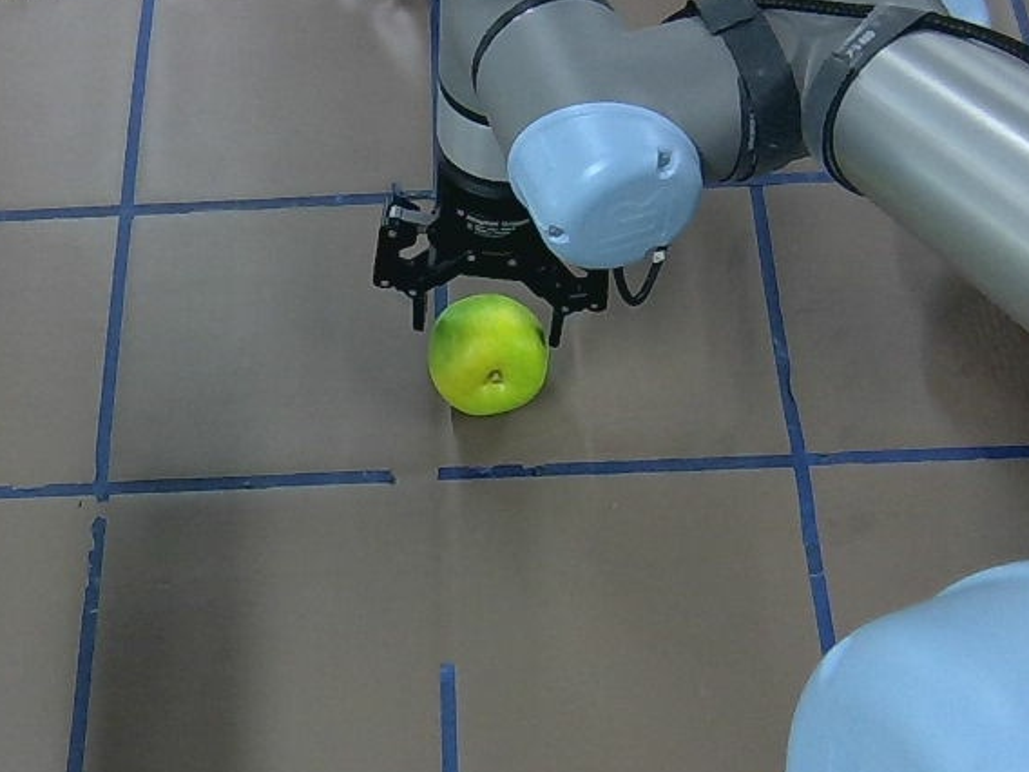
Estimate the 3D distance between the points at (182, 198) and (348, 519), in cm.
31.0
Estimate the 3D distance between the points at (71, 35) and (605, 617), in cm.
67.3
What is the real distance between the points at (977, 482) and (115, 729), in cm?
60.2
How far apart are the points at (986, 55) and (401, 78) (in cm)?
61.5
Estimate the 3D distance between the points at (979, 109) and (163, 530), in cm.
58.4
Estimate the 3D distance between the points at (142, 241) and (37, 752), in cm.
40.0
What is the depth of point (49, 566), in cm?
87.1
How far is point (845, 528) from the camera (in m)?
0.853
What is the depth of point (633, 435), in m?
0.892
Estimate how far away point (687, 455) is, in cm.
87.7
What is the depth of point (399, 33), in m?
1.048
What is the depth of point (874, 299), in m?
0.922
